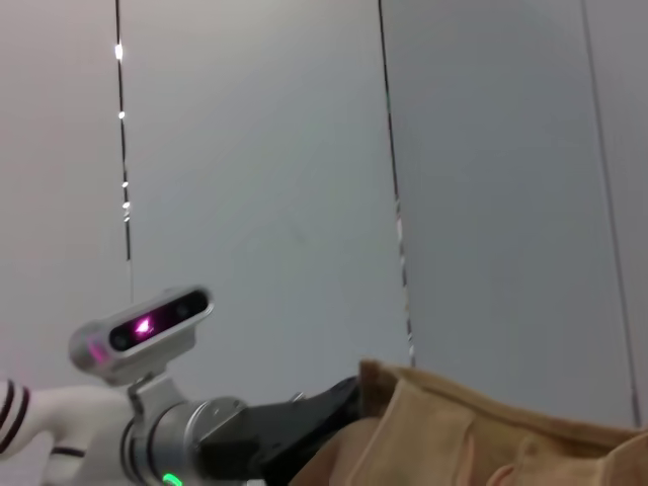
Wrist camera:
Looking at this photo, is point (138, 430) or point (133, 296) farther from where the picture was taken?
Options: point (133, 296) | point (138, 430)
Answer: point (133, 296)
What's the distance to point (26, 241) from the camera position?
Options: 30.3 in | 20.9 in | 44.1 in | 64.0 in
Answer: 30.3 in
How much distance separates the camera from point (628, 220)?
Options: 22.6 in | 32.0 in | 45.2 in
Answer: 22.6 in
